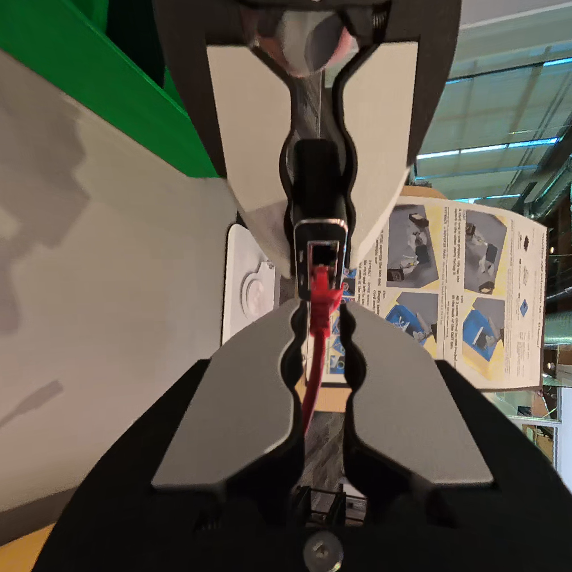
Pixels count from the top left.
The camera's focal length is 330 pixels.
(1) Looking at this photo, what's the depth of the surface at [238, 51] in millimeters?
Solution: Estimated at 119 mm.
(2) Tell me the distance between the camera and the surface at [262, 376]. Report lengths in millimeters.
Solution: Looks like 88 mm.
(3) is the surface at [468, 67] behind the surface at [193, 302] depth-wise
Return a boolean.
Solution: True
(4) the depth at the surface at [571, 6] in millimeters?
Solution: I'd say 2580 mm.
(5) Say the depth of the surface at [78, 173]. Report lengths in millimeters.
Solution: Roughly 342 mm from the viewpoint.
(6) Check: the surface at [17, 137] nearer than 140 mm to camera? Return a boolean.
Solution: False
